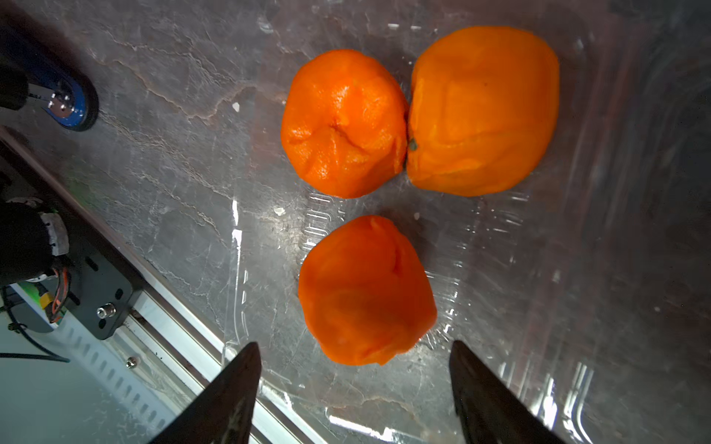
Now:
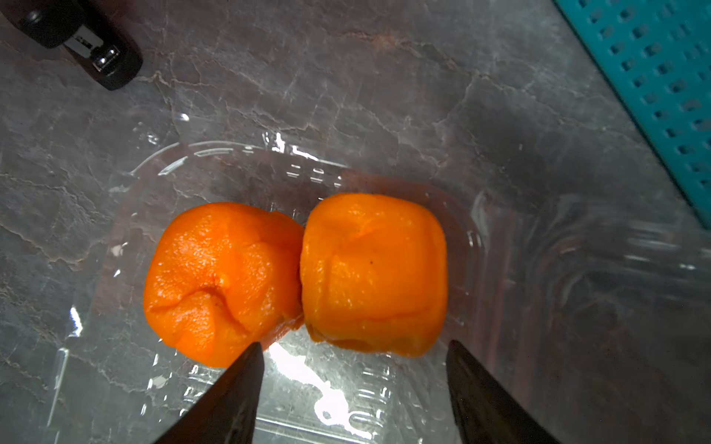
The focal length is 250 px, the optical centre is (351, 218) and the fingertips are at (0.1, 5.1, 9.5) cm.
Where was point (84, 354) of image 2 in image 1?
[223, 190]
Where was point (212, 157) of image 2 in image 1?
[311, 8]
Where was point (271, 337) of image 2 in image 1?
[385, 165]
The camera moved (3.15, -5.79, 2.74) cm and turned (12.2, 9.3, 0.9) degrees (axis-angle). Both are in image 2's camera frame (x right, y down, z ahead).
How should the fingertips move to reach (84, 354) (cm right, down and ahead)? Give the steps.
Match in image 1: (223, 190)
Lens distortion: small, but non-square pixels can throw off triangulation
Estimated depth ~ 15.6 cm
Right of the camera ~ -16.7 cm
Down from the camera ~ 8.0 cm
From the fingertips = (right, down, depth) - fingertips = (-16.7, 8.0, 15.6) - (0.1, 5.1, 9.5) = (-16.8, 2.9, 6.1) cm
Between the fingers? no
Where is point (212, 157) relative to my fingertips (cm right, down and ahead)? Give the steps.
Match in image 1: (311, 8)
Lens distortion: small, but non-square pixels can throw off triangulation
Estimated depth ~ 16.4 cm
Right of the camera ~ -9.1 cm
Down from the camera ~ -3.7 cm
From the fingertips = (right, down, depth) - fingertips = (-9.1, -3.7, 16.4) - (0.1, 5.1, 9.5) = (-9.2, -8.8, 6.9) cm
Between the fingers? no
